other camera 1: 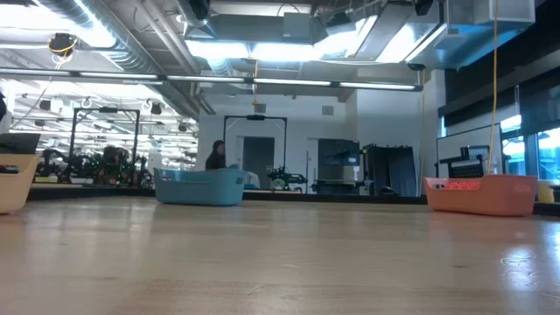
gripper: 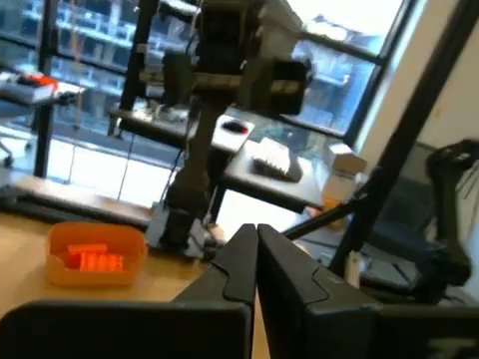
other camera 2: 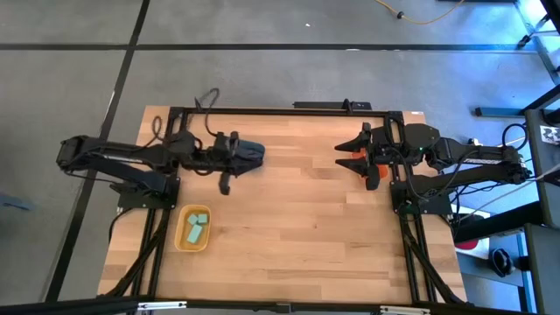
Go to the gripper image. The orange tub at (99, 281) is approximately 6.3 inches in width.
